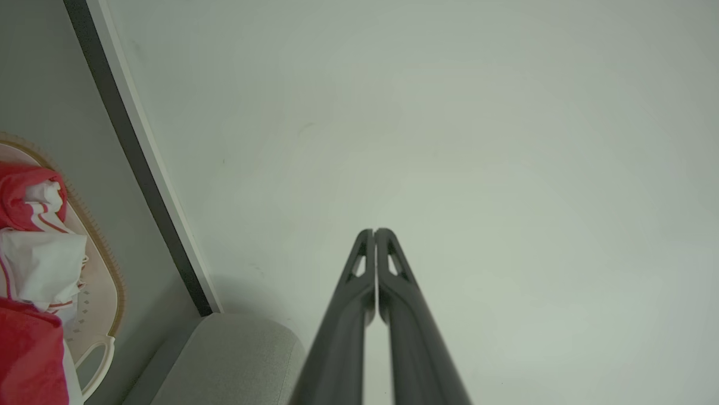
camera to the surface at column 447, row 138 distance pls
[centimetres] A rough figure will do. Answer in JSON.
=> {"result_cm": 55}
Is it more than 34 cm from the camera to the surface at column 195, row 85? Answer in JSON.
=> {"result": true}
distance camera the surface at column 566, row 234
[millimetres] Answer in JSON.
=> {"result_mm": 632}
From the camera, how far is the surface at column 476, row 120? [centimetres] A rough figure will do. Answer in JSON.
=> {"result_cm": 53}
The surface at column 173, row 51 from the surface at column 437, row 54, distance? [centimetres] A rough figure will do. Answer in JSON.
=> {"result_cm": 44}
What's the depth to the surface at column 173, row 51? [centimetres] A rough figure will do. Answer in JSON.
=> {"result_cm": 50}
